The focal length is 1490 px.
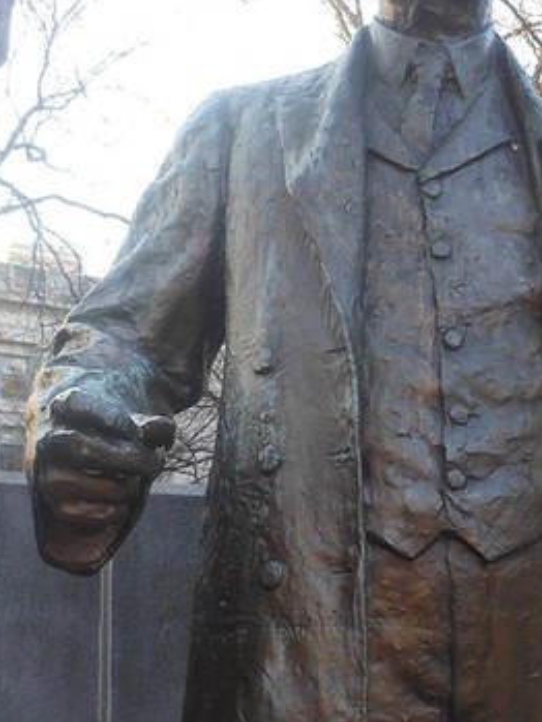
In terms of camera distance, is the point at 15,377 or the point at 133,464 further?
the point at 15,377

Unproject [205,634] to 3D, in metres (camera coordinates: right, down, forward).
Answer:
(-0.10, 0.41, 2.24)

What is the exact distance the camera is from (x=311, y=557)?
7.04ft

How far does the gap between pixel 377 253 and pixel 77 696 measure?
120 cm

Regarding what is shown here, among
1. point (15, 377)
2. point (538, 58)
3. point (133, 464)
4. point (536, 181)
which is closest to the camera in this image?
point (133, 464)

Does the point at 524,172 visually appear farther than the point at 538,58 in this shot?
No

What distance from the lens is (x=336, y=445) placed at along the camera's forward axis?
2162mm

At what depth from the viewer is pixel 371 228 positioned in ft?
7.74

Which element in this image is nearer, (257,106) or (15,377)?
(257,106)

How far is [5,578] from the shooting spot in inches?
114

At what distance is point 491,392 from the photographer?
2257mm

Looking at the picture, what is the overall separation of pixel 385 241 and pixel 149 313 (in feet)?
1.26

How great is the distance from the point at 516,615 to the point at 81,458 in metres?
0.70

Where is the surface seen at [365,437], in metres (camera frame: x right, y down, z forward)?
(0.14, 0.11, 2.22)

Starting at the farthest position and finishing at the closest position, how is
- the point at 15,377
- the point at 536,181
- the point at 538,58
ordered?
the point at 15,377 > the point at 538,58 > the point at 536,181

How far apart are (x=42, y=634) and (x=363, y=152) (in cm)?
119

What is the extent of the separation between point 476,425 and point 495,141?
51 cm

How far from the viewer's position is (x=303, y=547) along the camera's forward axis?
7.05 ft

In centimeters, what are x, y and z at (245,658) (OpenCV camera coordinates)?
(-4, 43, 216)

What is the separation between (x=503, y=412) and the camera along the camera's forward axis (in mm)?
2251

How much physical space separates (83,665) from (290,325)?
1105 mm

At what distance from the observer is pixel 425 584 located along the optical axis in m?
2.17

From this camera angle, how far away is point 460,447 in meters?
2.21
